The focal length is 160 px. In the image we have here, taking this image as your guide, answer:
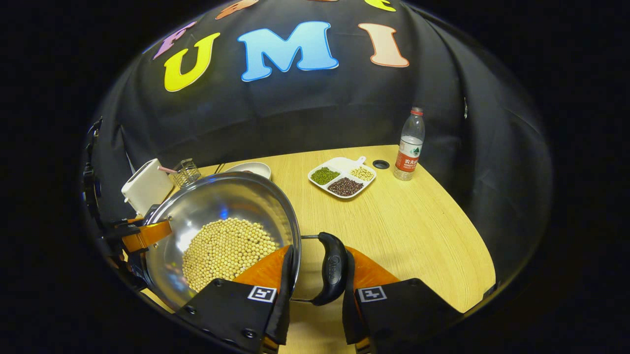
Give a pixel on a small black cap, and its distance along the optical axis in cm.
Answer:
(380, 164), 49.6 cm

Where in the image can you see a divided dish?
(342, 175)

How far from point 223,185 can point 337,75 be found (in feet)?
1.83

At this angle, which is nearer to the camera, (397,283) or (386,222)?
(397,283)

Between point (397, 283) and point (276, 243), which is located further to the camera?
point (276, 243)

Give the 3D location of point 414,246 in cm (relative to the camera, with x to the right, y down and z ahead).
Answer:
(19.2, 14.5, 24.1)

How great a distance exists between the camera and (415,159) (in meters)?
0.36

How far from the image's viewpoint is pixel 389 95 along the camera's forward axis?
0.51 meters

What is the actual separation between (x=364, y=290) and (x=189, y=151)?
859 millimetres

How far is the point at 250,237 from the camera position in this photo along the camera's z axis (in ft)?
0.64

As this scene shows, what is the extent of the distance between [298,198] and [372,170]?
230 mm

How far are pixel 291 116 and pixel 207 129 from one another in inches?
14.87

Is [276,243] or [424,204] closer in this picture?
[276,243]

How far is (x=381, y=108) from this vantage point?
1.816 ft

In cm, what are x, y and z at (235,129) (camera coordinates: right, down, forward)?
(-33.4, -24.3, 56.1)

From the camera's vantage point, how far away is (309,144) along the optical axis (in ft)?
2.10

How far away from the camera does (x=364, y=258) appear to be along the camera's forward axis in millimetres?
103

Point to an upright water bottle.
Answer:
(408, 146)

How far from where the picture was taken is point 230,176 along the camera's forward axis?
220mm

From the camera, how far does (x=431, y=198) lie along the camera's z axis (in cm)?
33.8
